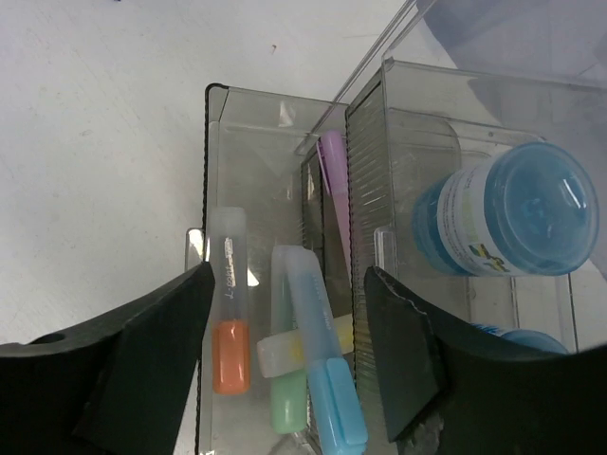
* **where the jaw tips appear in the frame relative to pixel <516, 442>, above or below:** above
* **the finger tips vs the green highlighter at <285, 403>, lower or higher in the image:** higher
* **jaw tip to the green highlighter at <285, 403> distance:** 11.9 centimeters
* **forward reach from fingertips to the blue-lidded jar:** 2.8 centimeters
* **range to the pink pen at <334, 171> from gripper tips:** 12.9 centimeters
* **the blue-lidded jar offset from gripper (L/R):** 10.3 centimeters right
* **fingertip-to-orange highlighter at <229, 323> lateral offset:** 4.0 centimeters left
